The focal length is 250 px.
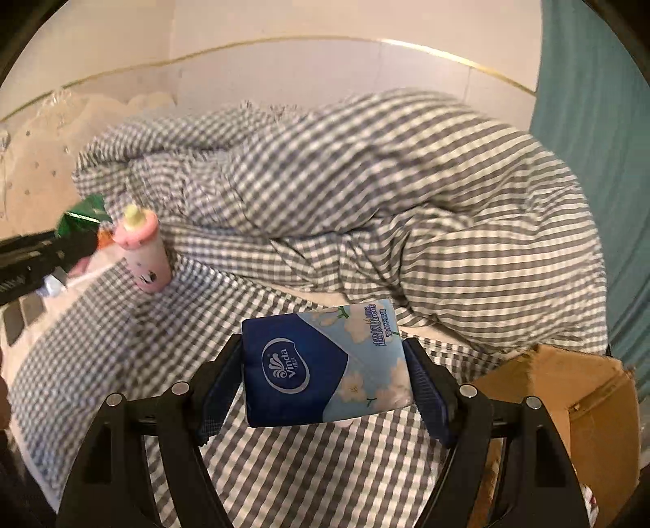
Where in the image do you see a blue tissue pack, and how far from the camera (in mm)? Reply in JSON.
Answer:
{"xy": [325, 365], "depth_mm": 98}

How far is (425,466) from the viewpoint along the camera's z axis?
212mm

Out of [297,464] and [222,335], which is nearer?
[297,464]

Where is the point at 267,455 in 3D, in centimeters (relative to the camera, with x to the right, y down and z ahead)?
(-6.5, 20.5, 22.1)

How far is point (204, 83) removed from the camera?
102.0 cm

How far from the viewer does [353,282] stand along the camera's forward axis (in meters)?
0.388

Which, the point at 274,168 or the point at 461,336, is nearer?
the point at 274,168

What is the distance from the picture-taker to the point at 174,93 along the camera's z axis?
3.583ft

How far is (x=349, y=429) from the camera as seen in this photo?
0.256 meters

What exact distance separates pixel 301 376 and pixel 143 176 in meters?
0.572

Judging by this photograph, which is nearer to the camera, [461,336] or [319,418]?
[319,418]

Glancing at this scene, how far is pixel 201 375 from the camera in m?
0.077

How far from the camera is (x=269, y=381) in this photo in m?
0.095

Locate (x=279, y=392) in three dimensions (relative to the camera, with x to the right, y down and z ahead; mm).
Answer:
(-19, 49, 93)

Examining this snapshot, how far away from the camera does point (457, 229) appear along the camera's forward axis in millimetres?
285

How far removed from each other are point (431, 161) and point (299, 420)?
0.921 feet

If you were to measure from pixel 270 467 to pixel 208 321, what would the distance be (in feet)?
0.766

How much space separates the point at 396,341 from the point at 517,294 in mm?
281
